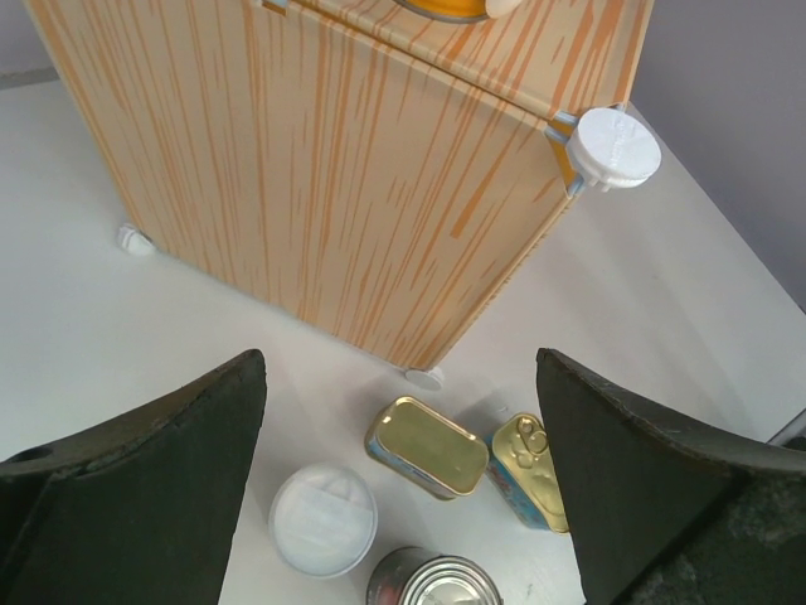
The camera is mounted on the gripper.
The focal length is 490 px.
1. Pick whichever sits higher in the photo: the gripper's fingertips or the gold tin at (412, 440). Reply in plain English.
The gripper's fingertips are higher in the photo.
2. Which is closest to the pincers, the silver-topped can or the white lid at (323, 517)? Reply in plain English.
I'd say the white lid.
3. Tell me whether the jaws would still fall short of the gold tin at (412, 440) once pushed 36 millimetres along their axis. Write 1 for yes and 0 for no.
1
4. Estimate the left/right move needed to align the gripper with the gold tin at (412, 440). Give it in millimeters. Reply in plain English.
From here, 7 millimetres right.
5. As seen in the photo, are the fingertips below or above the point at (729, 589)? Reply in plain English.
The fingertips appear above the point at (729, 589) in the photo.
